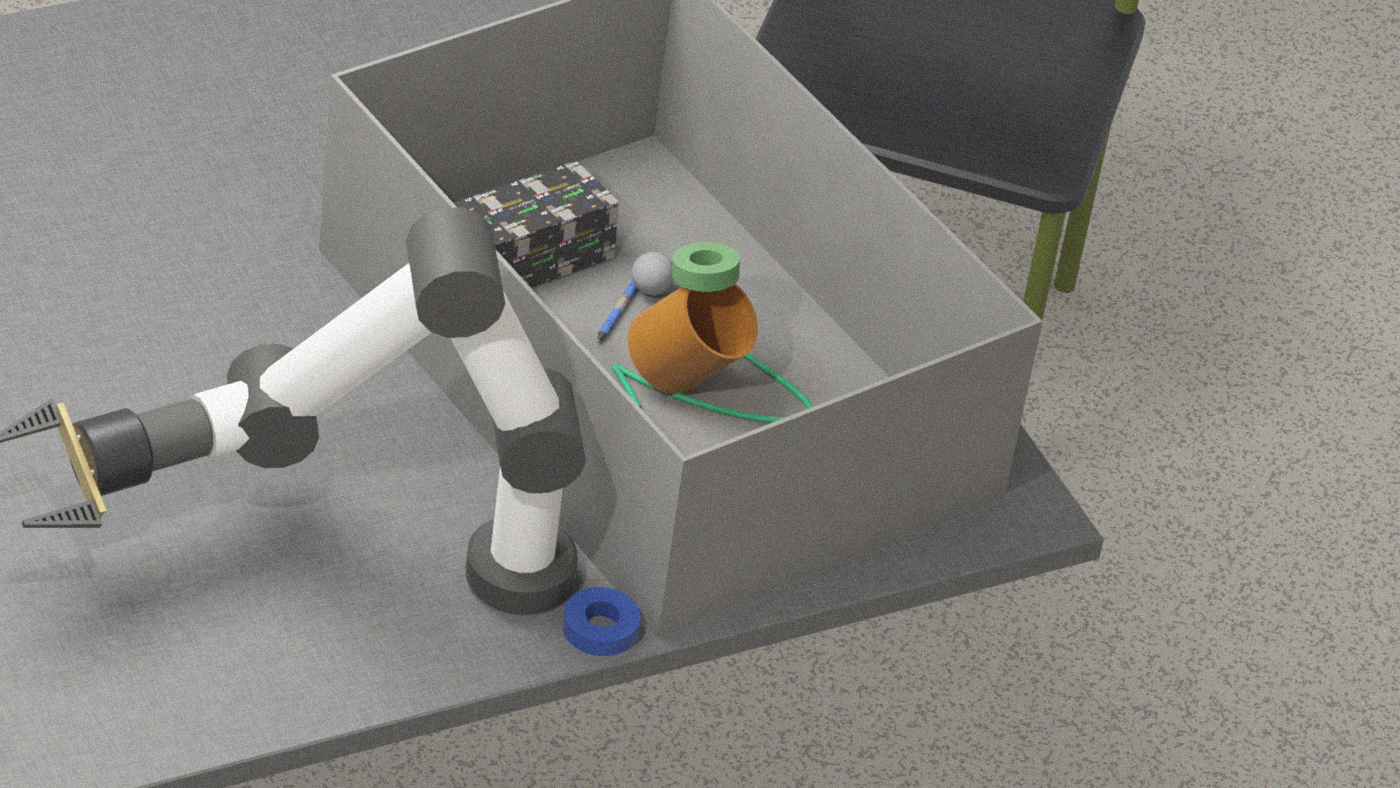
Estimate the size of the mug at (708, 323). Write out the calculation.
True span ≈ 12.6 cm
Edge pixels: (636, 368), (748, 299)
Apparent span = √((748 − 636)² + (368 − 299)²) = 132 px
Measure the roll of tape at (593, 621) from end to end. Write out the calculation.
True span ≈ 6.9 cm
Edge pixels: (563, 621), (639, 621)
Apparent span = 639 − 563 = 76 px
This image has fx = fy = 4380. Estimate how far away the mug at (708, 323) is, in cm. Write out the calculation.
Depth = focal length × true span ÷ apparent span = 4380 × 12.6 ÷ 132 = 418.1 cm
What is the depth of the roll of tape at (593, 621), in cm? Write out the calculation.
Depth = focal length × true span ÷ apparent span = 4380 × 6.9 ÷ 76 = 397.7 cm
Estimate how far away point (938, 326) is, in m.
4.154
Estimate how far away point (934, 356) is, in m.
4.176
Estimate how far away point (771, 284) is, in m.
4.340
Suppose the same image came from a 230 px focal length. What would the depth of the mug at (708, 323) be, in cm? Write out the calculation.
Depth = focal length × true span ÷ apparent span = 230 × 12.6 ÷ 132 = 22.0 cm
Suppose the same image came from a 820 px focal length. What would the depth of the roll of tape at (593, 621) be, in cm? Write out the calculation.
Depth = focal length × true span ÷ apparent span = 820 × 6.9 ÷ 76 = 74.4 cm
